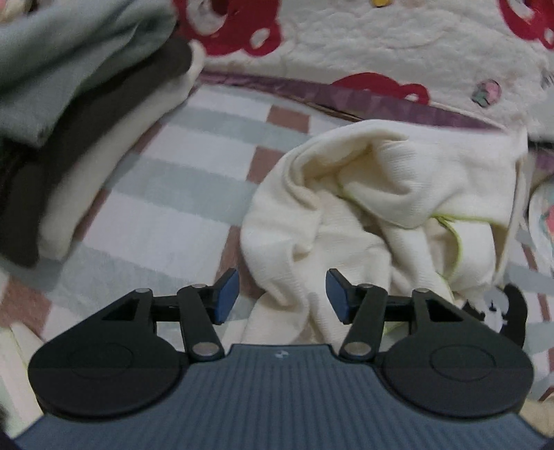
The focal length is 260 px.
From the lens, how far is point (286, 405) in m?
0.041

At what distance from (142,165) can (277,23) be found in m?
0.322

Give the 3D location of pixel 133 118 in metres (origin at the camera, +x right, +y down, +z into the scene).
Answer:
(-0.183, -0.118, 0.268)

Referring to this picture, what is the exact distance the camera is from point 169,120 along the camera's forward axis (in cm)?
34.9

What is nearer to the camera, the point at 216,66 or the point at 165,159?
the point at 165,159

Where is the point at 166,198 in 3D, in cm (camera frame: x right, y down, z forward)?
(-12.5, -1.6, 26.4)

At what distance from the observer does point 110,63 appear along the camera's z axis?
0.178m

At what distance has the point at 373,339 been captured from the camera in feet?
0.206

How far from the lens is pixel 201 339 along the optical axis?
0.063m

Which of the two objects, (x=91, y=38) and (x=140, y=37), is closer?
(x=91, y=38)

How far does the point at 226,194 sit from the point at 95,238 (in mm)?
155

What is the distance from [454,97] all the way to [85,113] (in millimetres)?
583

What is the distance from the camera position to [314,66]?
40.3 cm

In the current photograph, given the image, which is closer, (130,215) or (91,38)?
(91,38)

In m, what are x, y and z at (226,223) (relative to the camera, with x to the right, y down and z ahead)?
(-0.056, 0.010, 0.267)

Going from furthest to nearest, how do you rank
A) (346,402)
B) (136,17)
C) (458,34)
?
(458,34)
(136,17)
(346,402)

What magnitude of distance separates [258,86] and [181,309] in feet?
1.503

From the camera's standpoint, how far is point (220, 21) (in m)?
0.358

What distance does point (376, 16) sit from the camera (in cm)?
31.6

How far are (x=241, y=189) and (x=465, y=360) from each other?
28.0 centimetres

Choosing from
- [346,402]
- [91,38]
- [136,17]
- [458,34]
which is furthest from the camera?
[458,34]

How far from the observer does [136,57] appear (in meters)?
0.207

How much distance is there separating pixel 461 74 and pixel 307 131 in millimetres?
333
